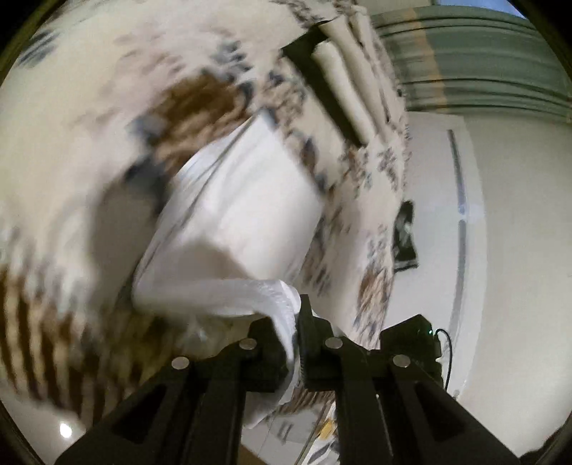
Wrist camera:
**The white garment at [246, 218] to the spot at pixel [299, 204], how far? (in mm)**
111mm

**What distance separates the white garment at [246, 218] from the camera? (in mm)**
268mm

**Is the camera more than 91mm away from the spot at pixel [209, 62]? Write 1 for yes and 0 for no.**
1

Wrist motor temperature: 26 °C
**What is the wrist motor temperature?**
26 °C

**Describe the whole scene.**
A black gripper at the bottom of a wide-angle view is over a surface covered in patterned fabric in cream, brown and dark blue-grey. A piece of white cloth lies on the fabric and reaches up to the gripper, and folded cloths sit near the top. A pale floor and a grey-green curtain are visible on the right.

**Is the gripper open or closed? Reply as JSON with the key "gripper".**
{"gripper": "closed"}

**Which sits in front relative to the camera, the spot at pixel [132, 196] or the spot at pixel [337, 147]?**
the spot at pixel [132, 196]

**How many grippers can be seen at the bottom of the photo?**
There is one gripper at the bottom of the photo.

